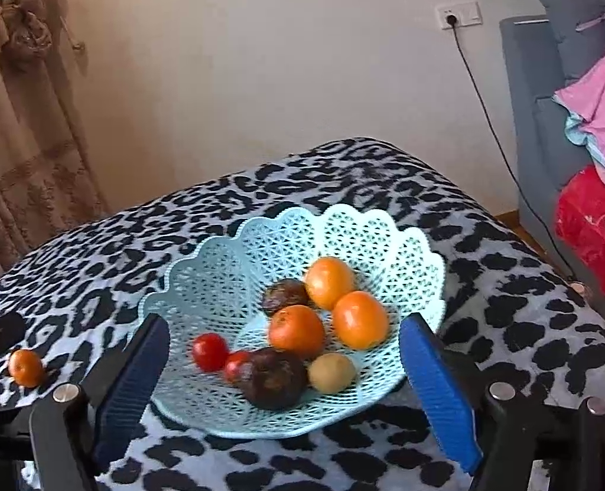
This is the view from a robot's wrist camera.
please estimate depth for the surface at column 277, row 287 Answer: Approximately 0.286m.
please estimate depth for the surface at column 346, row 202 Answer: Approximately 0.422m.
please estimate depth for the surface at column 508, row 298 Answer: Approximately 0.239m.
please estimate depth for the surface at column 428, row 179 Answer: Approximately 0.425m.
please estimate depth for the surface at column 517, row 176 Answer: Approximately 1.276m.
